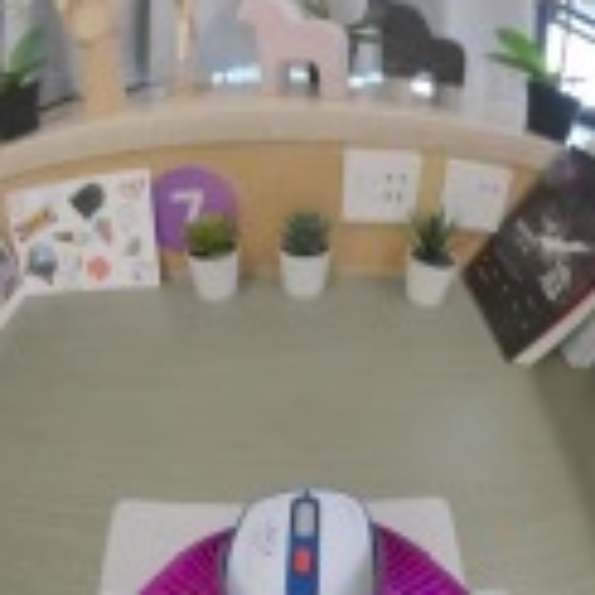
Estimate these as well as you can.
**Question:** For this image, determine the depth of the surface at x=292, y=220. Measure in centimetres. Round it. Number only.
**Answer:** 47

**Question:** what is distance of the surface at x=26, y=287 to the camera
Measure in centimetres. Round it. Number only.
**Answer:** 51

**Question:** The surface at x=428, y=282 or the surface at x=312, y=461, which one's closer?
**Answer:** surface at x=312, y=461

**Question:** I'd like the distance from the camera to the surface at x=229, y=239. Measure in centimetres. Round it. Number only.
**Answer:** 47

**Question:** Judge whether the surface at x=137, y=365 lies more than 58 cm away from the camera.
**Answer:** no

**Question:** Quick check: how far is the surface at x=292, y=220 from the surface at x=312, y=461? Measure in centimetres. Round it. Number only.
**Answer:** 26

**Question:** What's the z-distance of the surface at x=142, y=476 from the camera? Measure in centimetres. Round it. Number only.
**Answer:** 30

